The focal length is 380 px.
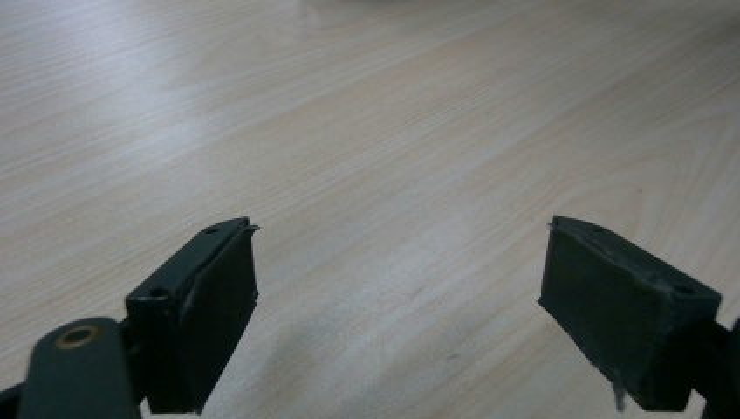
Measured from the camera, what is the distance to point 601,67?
0.703 feet

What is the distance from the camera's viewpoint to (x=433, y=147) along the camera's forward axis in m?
0.17

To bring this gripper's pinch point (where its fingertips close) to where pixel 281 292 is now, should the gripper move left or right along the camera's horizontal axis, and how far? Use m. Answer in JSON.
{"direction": "left", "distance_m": 0.040}

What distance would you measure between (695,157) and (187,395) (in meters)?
0.22

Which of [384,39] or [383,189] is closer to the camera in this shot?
[383,189]

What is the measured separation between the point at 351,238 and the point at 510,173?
0.08 meters

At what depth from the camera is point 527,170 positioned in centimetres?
16.5

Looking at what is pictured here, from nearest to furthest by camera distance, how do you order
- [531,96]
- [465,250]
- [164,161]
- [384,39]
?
[465,250], [164,161], [531,96], [384,39]

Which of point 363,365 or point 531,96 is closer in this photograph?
point 363,365

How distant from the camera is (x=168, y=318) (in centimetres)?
6.1

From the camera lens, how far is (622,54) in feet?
0.73

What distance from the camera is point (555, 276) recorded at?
0.09 metres

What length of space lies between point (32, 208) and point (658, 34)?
344 millimetres

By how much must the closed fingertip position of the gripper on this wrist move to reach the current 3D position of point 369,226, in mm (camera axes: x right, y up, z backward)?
(-10, 1, -33)

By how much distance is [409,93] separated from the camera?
196 mm

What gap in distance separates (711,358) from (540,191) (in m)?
0.10

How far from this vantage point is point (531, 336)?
0.399ft

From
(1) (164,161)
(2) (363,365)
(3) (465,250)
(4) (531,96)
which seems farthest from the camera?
(4) (531,96)

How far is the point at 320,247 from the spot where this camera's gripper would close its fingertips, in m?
0.04

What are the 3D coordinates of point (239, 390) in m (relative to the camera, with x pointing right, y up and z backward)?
(-0.038, -0.053, -0.110)

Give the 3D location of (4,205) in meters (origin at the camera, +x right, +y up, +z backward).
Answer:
(-0.143, 0.002, -0.147)

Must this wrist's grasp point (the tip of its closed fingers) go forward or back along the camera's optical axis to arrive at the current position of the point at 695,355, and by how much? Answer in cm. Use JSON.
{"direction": "back", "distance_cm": 4.9}

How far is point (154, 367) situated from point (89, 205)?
11.7 cm

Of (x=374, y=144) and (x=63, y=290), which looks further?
(x=374, y=144)

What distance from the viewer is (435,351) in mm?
118

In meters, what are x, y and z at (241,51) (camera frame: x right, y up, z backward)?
(-0.074, 0.091, -0.217)

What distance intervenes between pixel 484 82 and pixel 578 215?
9.0cm
